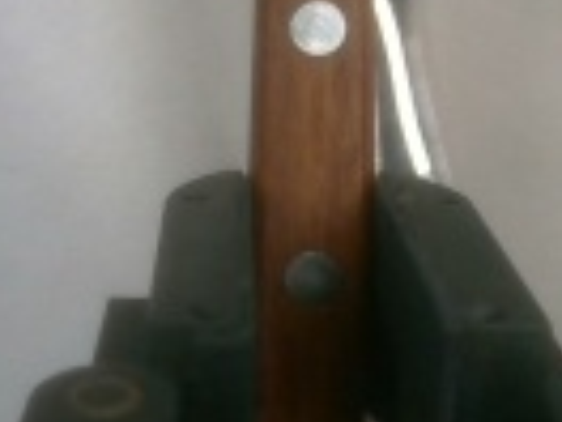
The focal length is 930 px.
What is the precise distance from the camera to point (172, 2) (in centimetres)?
15.8

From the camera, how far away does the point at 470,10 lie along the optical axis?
15.7cm

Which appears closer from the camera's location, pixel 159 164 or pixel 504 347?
pixel 504 347

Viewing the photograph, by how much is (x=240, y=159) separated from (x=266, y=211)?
6.7 centimetres

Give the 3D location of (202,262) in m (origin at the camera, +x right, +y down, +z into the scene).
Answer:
(-0.007, 0.004, 0.079)

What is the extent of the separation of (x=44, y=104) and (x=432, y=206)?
8.9cm

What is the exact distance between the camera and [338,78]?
0.280 ft

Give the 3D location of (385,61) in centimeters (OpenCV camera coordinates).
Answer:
(1.7, -2.5, 15.5)

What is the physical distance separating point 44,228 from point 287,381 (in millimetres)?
77

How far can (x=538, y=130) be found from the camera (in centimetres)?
15.4

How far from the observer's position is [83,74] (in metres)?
0.156

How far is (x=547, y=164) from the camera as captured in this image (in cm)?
15.3

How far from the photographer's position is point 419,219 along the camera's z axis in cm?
8.5

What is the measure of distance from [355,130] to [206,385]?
0.029 m

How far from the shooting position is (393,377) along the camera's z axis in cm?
8.4

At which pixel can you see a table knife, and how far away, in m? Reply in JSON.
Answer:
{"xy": [312, 130], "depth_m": 0.086}
